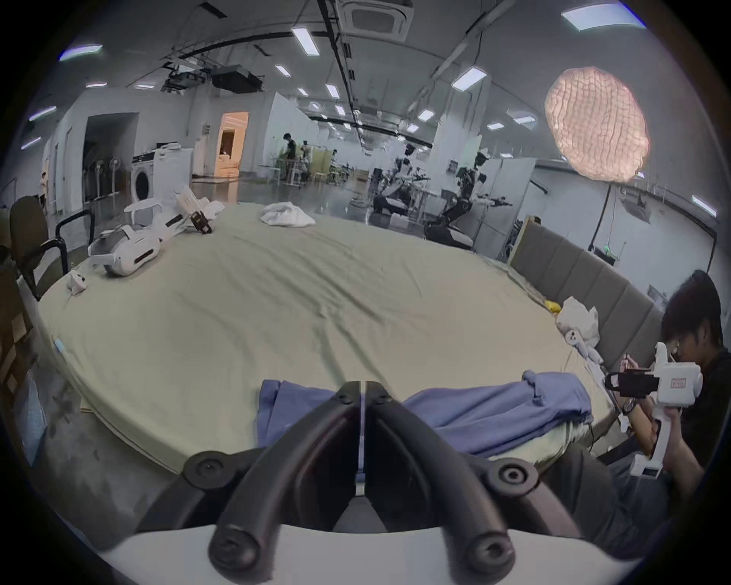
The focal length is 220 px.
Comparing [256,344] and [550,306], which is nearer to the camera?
[256,344]

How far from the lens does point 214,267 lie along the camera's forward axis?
469mm

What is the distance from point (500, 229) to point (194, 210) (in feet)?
11.388

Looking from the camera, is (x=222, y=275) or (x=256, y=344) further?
(x=222, y=275)

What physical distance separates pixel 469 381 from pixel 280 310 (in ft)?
1.356

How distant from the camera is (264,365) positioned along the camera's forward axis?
0.970ft

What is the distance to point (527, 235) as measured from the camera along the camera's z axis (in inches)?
44.04

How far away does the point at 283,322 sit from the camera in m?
0.391

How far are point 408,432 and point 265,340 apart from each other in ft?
1.084

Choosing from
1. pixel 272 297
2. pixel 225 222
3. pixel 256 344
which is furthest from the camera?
pixel 225 222

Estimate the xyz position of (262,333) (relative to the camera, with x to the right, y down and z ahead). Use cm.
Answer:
(-18.3, 7.0, 34.9)

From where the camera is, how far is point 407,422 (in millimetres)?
74

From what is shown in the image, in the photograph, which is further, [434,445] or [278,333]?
[278,333]

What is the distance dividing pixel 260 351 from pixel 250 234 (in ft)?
1.826

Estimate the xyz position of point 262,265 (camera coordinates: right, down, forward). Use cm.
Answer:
(-28.4, -7.6, 54.3)

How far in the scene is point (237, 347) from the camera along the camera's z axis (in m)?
0.304

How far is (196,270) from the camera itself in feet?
1.414

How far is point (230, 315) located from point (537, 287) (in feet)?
4.582

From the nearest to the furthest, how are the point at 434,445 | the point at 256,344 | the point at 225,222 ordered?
1. the point at 434,445
2. the point at 256,344
3. the point at 225,222

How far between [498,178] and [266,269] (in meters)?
3.914

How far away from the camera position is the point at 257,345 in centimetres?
32.4

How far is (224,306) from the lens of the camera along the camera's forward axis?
1.211ft

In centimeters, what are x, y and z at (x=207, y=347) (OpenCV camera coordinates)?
(-25.4, 8.6, 27.8)
